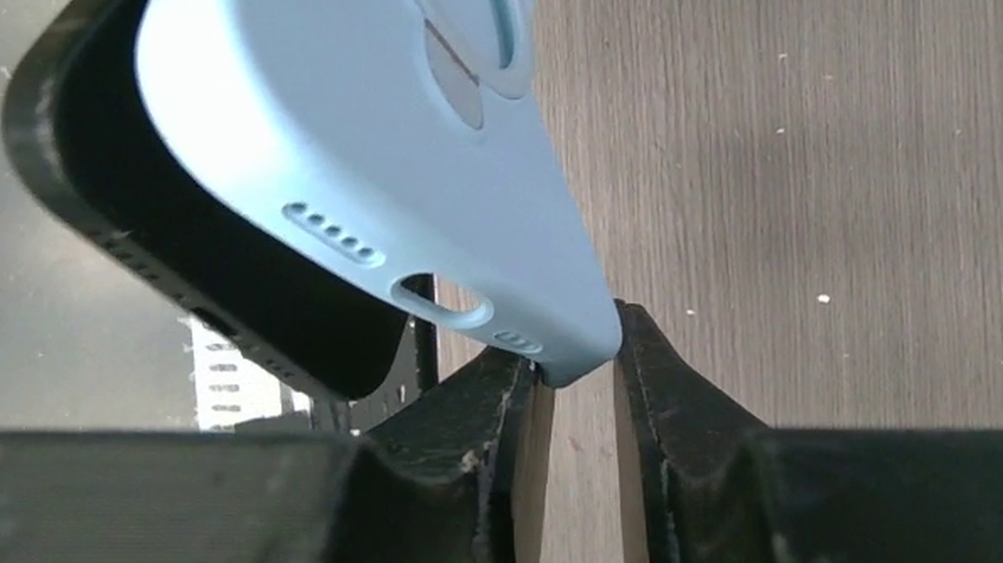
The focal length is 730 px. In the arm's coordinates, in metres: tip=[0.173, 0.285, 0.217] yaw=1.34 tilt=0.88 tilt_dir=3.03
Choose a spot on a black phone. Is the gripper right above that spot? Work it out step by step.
Black phone: at (307, 327)
Going straight down, the gripper lands at: (650, 260)
Error right in the picture ≈ -0.034 m
Error up in the picture ≈ 0.002 m
Picture right, in the arm's axes = (cos(yaw), sin(yaw)) = (cos(1.34), sin(1.34)) = (0.229, 0.973)
Picture up, in the arm's axes = (-sin(yaw), cos(yaw)) = (-0.973, 0.229)
Move = error right · picture right + error up · picture up = -0.034 · (0.229, 0.973) + 0.002 · (-0.973, 0.229) = (-0.010, -0.033) m
Target = tip + move = (0.173, 0.285) + (-0.010, -0.033) = (0.163, 0.252) m
Length of the move = √((-0.010)² + (-0.033)²) = 0.034 m
Lined up (within 0.02 m)? 0.034 ≥ 0.02, so no
